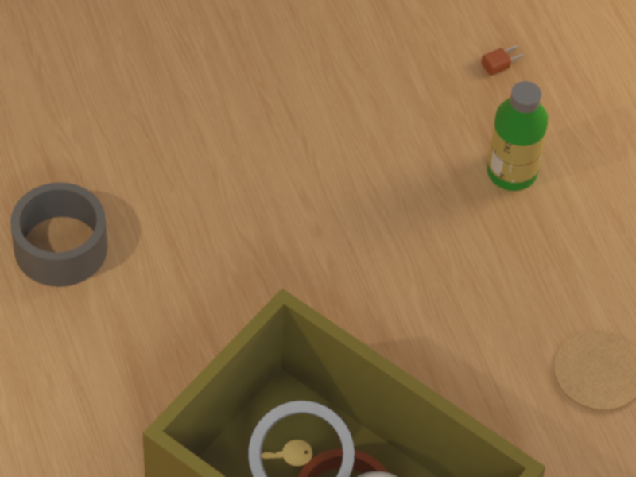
Q: Measure point [29, 277] to the plug @ [498, 60], straight line. Reply in plain English.
A: Point [29, 277] and the plug @ [498, 60] are 0.55m apart.
Q: Camera distance of the plug @ [498, 60]? Reply in plain English.
A: The estimated depth of the plug @ [498, 60] from the camera is 2.40m.
Q: Looking at this photo, what's the depth of the bottle @ [517, 138]? Reply in plain English.
A: The estimated depth of the bottle @ [517, 138] from the camera is 2.25m.
Q: The key @ [292, 454] — depth? Reply in plain English.
A: Measured from the camera, the key @ [292, 454] is 2.13m away.
Q: Now find how far point [324, 40] is from the bottle @ [517, 138]. Reply in plain English.
A: Taking depth into account, the bottle @ [517, 138] and point [324, 40] are 0.29m apart.
Q: From the camera, how far is point [324, 40]? Reply in plain English.
A: The distance between the lens and point [324, 40] is 2.43m.
Q: How far away does point [151, 246] sit from the point where this was shot? Reply in plain English.
A: The distance from the camera to point [151, 246] comes out to 2.27m.
Q: Distance of point [359, 43] from the lens? Reply in plain English.
A: The distance from the camera to point [359, 43] comes out to 2.43m.
